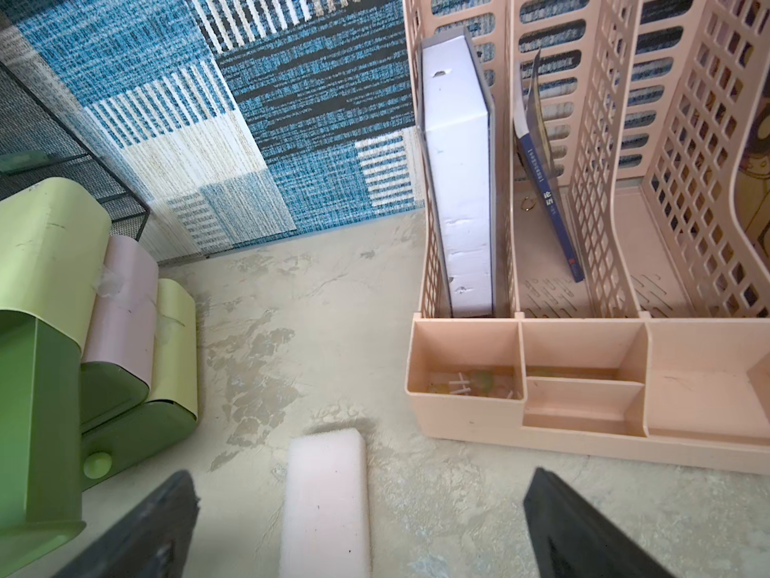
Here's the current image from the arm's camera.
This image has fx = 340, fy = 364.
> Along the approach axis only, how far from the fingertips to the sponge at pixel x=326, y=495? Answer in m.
0.133
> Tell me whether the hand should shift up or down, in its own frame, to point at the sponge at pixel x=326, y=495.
down
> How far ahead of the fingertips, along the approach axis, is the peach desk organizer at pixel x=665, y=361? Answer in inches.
6.2
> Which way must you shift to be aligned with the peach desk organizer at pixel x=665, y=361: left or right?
right
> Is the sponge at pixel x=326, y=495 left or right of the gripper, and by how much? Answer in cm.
3.3 to the left
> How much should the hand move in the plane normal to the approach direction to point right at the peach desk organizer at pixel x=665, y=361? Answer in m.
0.232 to the right; 0.068 down
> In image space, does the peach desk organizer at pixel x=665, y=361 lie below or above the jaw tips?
above
